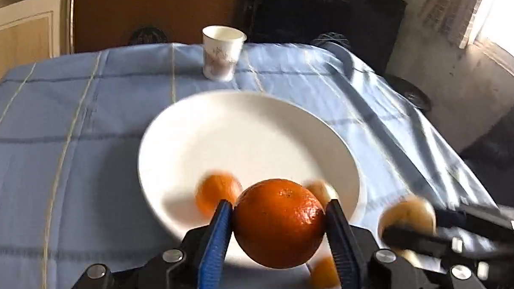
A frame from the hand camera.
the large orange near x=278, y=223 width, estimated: 0.040 meters
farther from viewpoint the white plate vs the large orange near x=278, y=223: the white plate
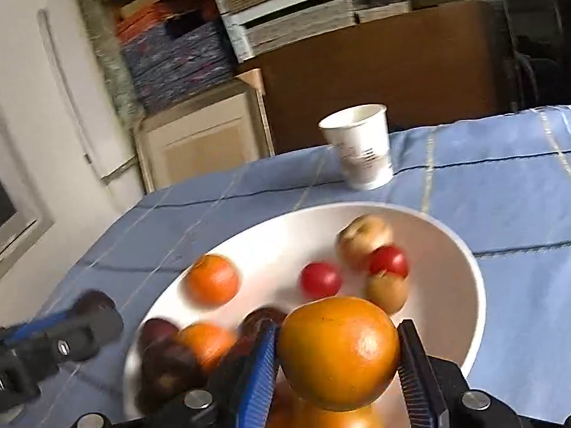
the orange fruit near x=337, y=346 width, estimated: 0.037 meters
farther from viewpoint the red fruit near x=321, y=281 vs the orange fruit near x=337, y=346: the red fruit
